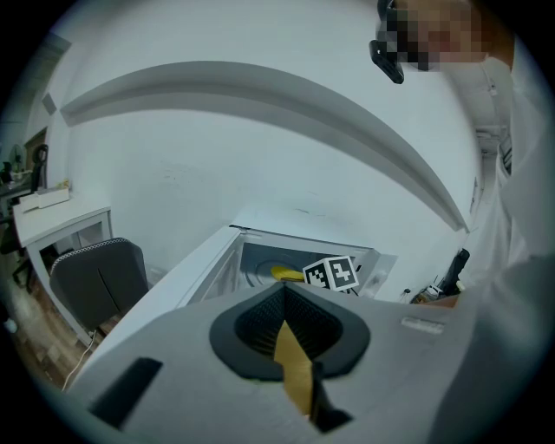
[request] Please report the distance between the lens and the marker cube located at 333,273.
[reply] 21.6 cm
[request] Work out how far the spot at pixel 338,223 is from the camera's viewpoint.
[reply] 66.2 cm
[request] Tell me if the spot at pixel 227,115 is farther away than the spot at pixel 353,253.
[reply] yep
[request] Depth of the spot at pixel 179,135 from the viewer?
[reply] 46.1 cm
